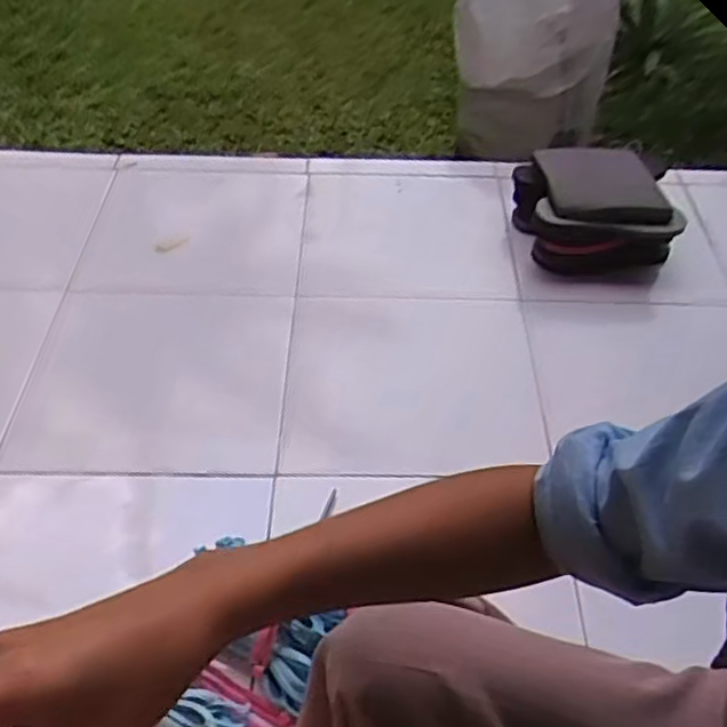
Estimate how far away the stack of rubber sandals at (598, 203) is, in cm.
143.9
